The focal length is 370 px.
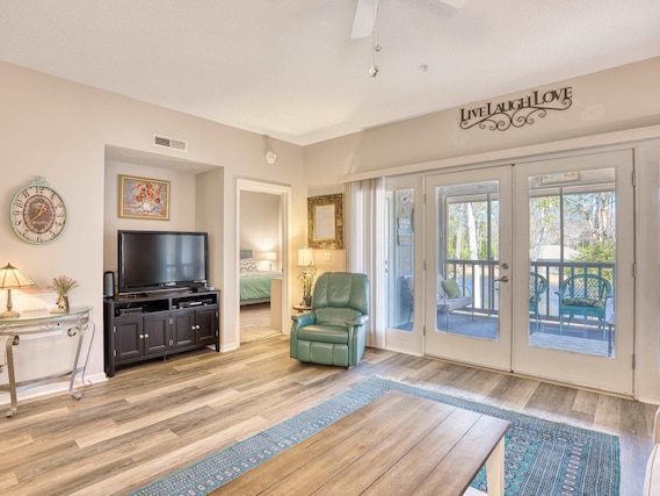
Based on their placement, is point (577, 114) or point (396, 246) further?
point (396, 246)

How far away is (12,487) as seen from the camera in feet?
6.70

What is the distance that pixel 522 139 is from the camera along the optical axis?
3.71 meters

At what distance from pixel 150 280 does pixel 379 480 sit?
3684mm

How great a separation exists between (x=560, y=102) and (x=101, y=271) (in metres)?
4.81

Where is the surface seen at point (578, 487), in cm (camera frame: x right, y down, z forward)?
(138, 133, 205)

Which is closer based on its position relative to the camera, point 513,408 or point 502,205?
point 513,408

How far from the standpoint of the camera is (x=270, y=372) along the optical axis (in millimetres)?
3895

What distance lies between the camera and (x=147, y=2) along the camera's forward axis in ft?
7.88

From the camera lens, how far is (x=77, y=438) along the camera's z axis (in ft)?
8.38

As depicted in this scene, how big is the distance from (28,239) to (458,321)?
436 cm

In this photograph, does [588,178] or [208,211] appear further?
[208,211]

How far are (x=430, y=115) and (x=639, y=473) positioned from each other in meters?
3.65

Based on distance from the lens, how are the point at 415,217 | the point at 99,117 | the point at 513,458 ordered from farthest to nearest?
the point at 415,217, the point at 99,117, the point at 513,458

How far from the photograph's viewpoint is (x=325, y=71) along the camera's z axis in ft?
11.0

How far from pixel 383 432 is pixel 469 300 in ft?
8.73

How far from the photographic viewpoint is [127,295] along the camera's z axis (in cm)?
406

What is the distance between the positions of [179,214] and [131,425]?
2.93 metres

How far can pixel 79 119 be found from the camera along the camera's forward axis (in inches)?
139

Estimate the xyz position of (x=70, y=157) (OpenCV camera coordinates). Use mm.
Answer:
(-2496, -869, 3480)

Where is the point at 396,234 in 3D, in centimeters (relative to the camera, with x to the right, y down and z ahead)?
(85, -18, 470)

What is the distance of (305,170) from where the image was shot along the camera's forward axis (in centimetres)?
566

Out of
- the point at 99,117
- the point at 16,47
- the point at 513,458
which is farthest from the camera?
the point at 99,117
